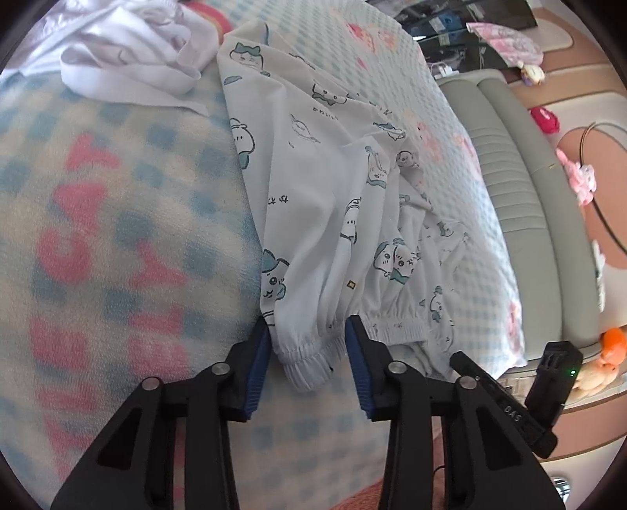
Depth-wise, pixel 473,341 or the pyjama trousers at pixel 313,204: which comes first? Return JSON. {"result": "pyjama trousers at pixel 313,204"}
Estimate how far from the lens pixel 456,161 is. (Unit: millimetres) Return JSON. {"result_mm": 557}
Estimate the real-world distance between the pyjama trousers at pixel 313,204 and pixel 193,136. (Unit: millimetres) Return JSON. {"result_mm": 77}
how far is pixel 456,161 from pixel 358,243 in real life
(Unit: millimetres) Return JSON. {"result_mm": 630}
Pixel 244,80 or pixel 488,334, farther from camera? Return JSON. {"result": "pixel 488,334"}
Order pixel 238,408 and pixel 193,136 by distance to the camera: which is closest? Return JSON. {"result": "pixel 238,408"}
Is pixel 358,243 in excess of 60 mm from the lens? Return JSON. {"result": true}
